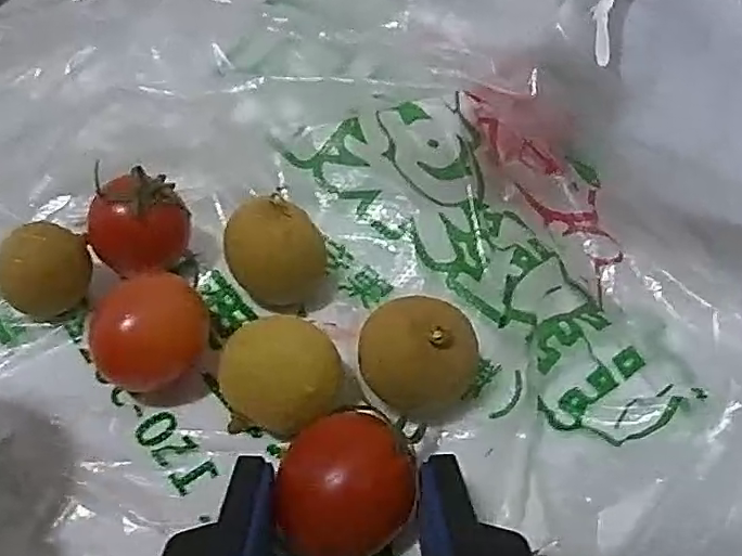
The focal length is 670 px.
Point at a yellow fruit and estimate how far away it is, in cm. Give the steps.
Position in the image: (278, 375)
Edge pixels: (225, 400), (335, 349)
Size in pixels = √((335 − 225)² + (400 − 349)²) = 121 px
True size ≈ 2.5 cm
Depth = focal length × true size ÷ size in pixels = 670 × 2.5 ÷ 121 = 13.8 cm
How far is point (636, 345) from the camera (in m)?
0.147
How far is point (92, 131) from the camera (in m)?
0.173
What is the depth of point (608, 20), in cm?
11.8
